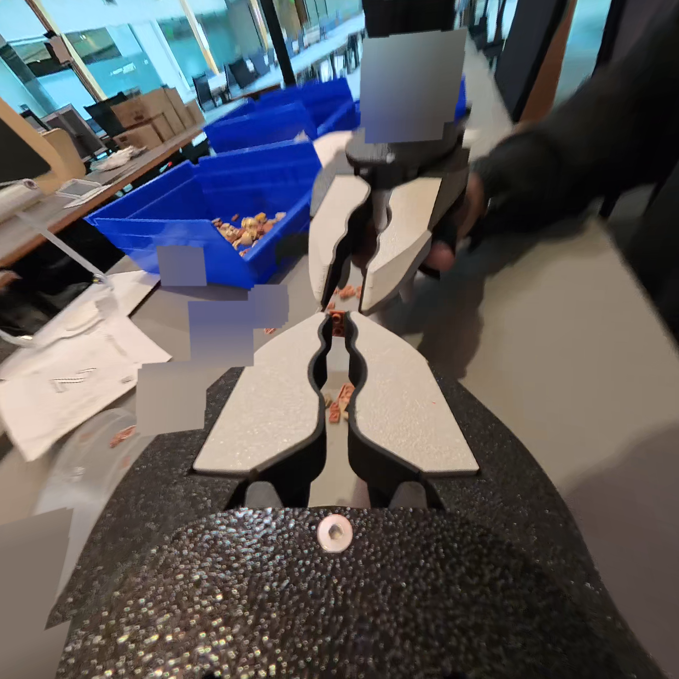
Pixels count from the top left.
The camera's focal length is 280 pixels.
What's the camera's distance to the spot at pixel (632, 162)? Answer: approximately 0.26 metres
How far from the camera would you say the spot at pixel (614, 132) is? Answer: approximately 0.24 metres
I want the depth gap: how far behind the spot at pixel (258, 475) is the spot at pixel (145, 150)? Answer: approximately 1.98 metres
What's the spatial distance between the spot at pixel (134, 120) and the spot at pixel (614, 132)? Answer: approximately 2.91 metres
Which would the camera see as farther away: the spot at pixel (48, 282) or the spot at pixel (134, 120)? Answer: the spot at pixel (134, 120)
